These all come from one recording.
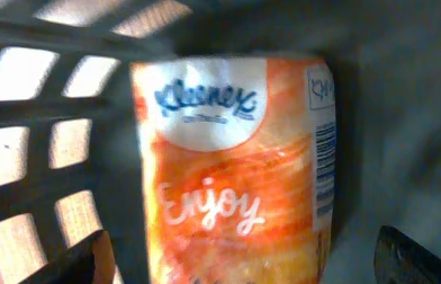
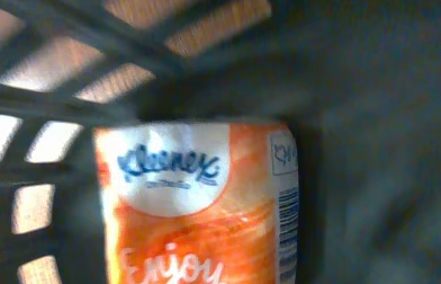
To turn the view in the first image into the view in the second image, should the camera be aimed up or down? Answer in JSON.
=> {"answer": "up"}
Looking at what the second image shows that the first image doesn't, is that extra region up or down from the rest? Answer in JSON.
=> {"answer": "up"}
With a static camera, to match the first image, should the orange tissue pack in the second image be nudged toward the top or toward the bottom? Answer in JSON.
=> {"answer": "toward the top"}
